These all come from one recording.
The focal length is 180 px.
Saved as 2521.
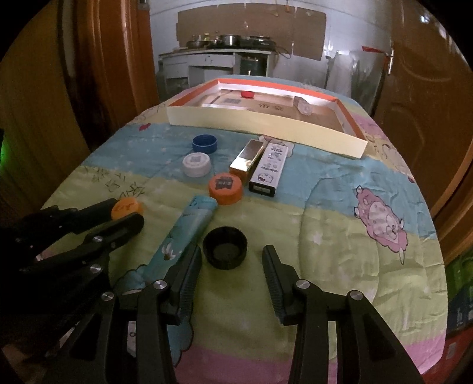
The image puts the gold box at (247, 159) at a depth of 7in.
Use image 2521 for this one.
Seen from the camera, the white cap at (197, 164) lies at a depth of 7in.
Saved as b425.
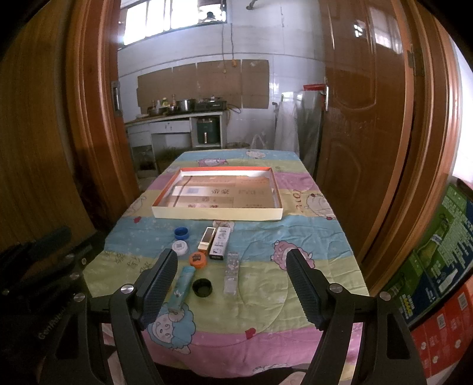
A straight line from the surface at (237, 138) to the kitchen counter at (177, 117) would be 33in long.
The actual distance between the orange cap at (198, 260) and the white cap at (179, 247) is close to 2in.
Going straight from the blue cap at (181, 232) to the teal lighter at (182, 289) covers 5in.
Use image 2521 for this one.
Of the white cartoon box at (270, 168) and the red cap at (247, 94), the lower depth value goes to the white cartoon box.
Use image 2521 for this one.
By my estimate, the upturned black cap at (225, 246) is 5in from the camera.
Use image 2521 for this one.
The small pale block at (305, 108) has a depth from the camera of 11in.
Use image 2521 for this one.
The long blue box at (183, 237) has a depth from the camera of 5in.
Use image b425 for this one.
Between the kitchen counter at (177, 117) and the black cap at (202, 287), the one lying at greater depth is the kitchen counter.
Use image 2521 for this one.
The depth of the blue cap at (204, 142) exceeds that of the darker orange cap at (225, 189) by 2in.
